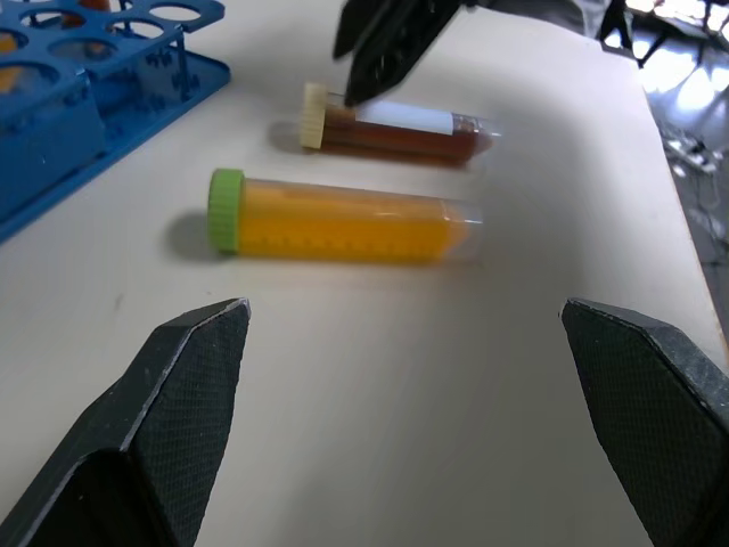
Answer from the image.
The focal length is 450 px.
[request] Suppose two grippers wait at opposite side edges of the image. Which one, right or left, has the shorter reach to the blue rack at <89, 88>?
[reply] left
[request] Cropping away the half of the image with the blue rack at <89, 88>, which half would be kept, right or left?
[reply] right
